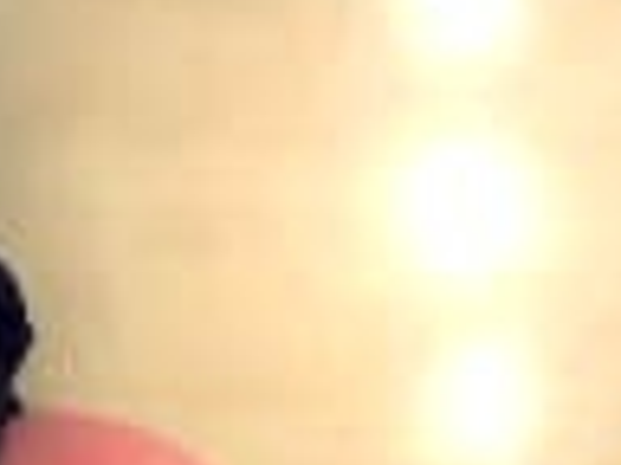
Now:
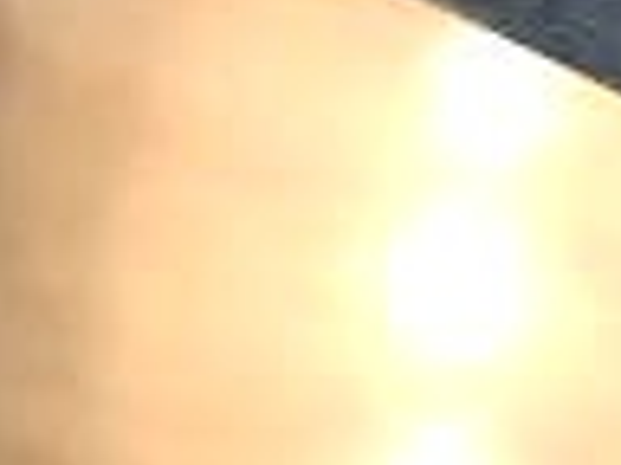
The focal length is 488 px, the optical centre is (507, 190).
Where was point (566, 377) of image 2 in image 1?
[313, 274]
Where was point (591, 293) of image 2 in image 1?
[332, 143]
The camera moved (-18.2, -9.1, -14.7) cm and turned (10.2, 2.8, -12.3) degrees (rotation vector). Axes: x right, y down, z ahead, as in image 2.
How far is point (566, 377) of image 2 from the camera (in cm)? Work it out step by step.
Match in image 1: (313, 274)
Lens distortion: too large to triangulate
Depth ≈ 39.1 cm
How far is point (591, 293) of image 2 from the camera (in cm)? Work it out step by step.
Match in image 1: (332, 143)
Lens distortion: small
Without the rotation = (332, 143) rotated by (-10.2, -2.8, 12.3) degrees = (311, 190)
Shift in x = 311 - 591 = -280 px
Pixels from centre = 311 - 507 = -196 px
Depth = (focal length · move right - pixels from centre · move ahead) / shift = (488 · (-18.2) - (-196) · (-14.7)) / (-280) = (-8881.6 - 2881.2) / (-280) = -11762.8 / (-280) = 42.0 cm
